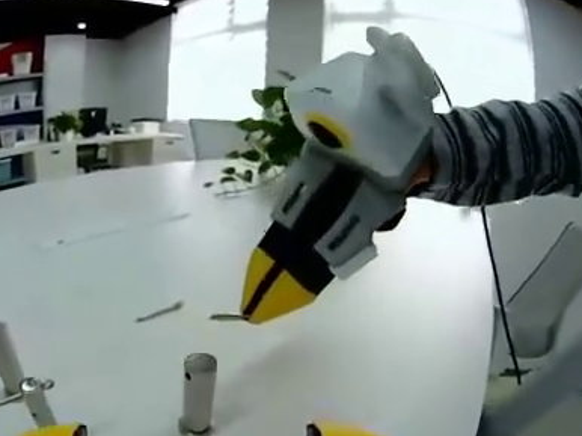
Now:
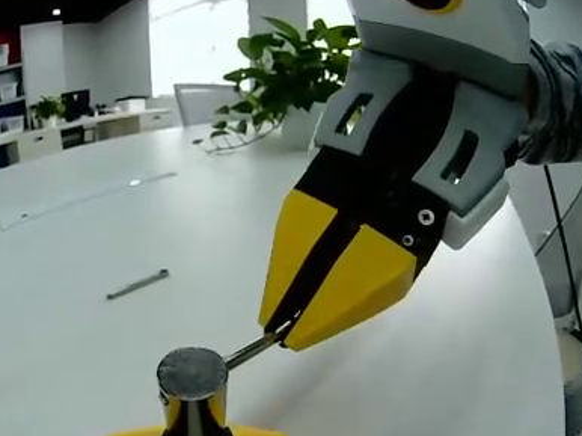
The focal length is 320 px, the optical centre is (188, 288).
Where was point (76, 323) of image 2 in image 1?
[116, 335]
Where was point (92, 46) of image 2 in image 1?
[114, 63]
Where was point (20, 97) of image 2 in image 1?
[38, 107]
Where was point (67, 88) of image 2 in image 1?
[85, 103]
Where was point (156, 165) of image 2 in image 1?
[172, 204]
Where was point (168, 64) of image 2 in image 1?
[185, 89]
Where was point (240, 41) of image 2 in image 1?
[254, 92]
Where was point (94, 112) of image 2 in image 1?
[109, 130]
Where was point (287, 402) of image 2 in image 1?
[256, 395]
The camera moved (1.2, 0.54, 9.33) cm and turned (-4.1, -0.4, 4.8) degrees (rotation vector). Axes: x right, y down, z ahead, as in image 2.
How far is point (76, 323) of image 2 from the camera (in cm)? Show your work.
In image 1: (116, 335)
Lens distortion: too large to triangulate
Depth ≈ 20.2 cm
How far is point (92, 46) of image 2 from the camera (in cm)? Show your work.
In image 1: (114, 63)
Lens distortion: too large to triangulate
Depth ≈ 409.1 cm
